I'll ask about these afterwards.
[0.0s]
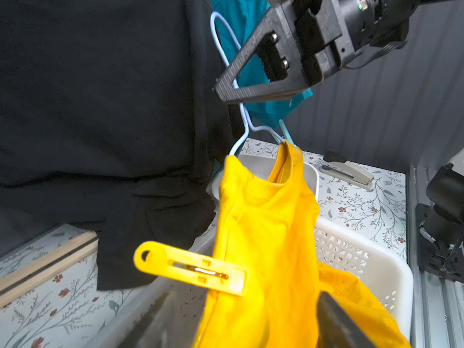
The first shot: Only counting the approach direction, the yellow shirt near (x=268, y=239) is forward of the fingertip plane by 2.9 inches.
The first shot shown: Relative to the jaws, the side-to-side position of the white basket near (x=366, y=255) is 7.2 inches right.
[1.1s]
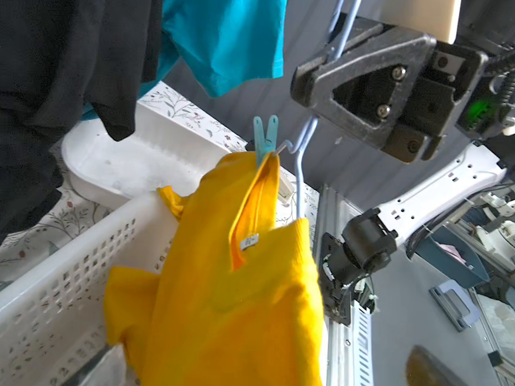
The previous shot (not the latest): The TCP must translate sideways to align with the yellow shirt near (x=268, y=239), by 0.8 inches right.
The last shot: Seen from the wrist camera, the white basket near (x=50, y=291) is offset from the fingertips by 6.8 inches left.
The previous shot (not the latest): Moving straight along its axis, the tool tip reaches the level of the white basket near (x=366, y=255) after 6.8 inches.
